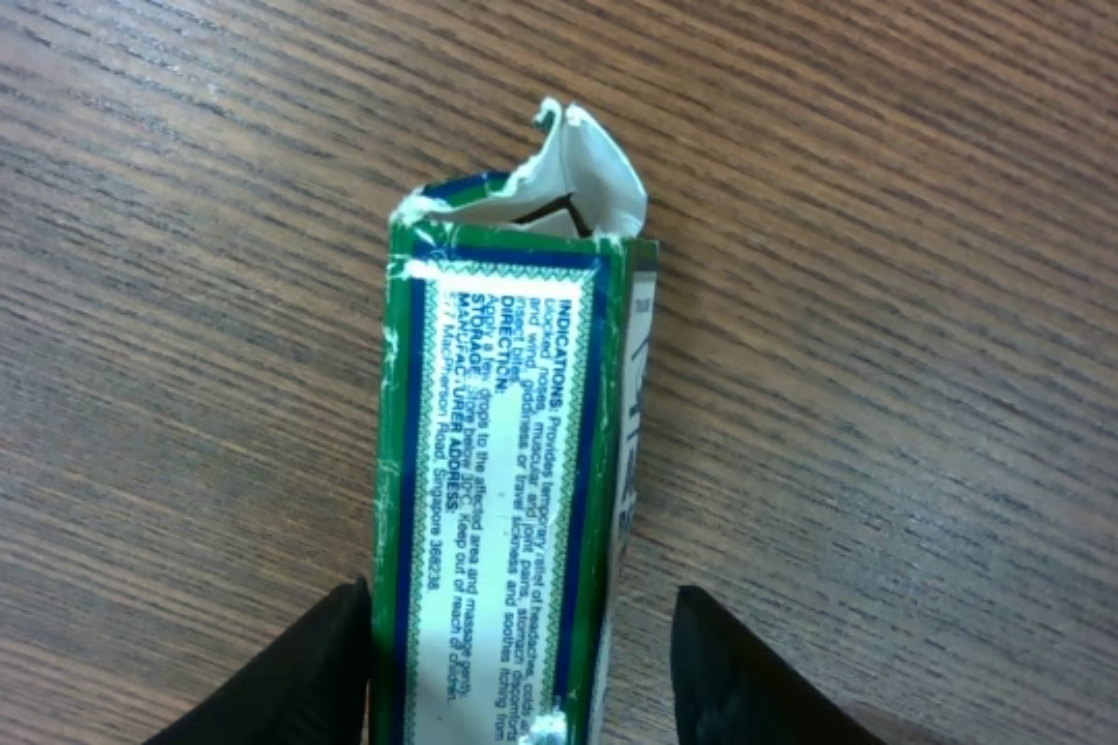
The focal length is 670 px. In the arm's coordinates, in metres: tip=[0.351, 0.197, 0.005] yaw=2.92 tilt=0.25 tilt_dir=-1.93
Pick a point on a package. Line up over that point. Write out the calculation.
Package: pixel (520, 276)
Spot straight below the gripper: (519, 617)
Offset right in the picture ≈ -0.001 m
Offset up in the picture ≈ 0.049 m
Picture right, in the arm's axes = (cos(yaw), sin(yaw)) = (cos(2.92), sin(2.92)) = (-0.976, 0.220)
Picture up, in the arm's axes = (-sin(yaw), cos(yaw)) = (-0.220, -0.976)
Move = offset right × picture right + offset up × picture up = -0.001 × (-0.976, 0.220) + 0.049 × (-0.220, -0.976) = (-0.010, -0.048) m
Target = tip + move = (0.351, 0.197) + (-0.010, -0.048) = (0.341, 0.149) m
Distance to move = √((-0.010)² + (-0.048)²) = 0.049 m
Already lined up (within 0.02 m)? 0.049 ≥ 0.02, so no
